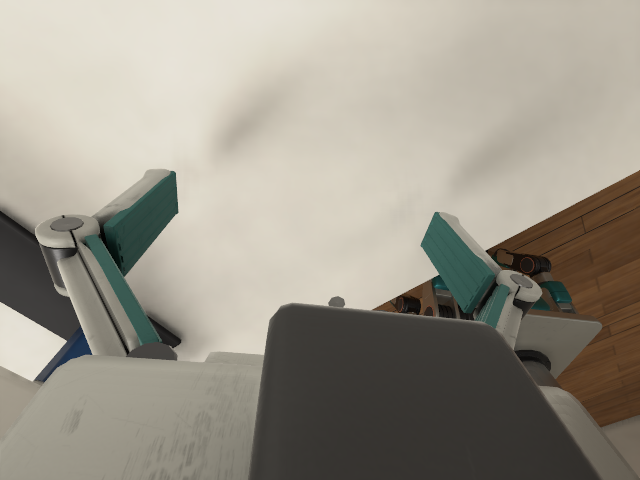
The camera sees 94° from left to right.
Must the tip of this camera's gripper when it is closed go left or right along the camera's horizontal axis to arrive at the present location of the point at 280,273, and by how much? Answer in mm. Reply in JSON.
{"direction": "left", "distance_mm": 27}

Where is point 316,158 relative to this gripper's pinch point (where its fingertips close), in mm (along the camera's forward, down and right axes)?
(27, -38, 4)

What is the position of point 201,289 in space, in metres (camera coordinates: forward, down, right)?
(0.251, 0.042, -0.099)

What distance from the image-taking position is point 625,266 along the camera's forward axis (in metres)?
1.380

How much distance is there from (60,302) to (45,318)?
0.026 m

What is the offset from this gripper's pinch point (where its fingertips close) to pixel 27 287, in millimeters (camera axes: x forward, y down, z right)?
(61, 53, -221)

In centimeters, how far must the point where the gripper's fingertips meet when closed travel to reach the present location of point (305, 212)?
4.8

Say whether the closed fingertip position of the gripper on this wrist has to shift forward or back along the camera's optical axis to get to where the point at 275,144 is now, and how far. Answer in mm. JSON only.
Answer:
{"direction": "forward", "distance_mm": 21}

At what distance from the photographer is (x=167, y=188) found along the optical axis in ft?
0.480

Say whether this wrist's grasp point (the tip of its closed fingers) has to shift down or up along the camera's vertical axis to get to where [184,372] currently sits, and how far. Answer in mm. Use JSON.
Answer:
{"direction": "down", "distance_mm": 38}

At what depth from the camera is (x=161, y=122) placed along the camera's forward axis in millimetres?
183

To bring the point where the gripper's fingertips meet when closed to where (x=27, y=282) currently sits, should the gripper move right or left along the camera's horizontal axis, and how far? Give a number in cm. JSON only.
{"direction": "left", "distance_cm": 21.9}

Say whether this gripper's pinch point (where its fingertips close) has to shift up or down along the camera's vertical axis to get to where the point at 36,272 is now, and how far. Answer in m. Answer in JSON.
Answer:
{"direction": "down", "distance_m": 0.041}

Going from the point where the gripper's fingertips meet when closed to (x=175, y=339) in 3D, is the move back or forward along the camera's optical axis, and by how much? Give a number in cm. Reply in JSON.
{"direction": "forward", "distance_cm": 9.8}

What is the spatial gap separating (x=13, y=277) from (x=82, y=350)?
79mm

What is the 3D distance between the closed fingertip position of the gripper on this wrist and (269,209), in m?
0.054

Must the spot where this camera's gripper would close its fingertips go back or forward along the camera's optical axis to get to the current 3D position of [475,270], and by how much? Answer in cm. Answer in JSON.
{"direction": "back", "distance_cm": 3.8}

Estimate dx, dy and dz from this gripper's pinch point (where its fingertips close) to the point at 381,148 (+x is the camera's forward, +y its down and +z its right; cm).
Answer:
(2.6, -4.4, 4.7)

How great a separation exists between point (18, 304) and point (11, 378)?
9.5 cm

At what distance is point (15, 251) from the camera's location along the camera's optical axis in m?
0.216
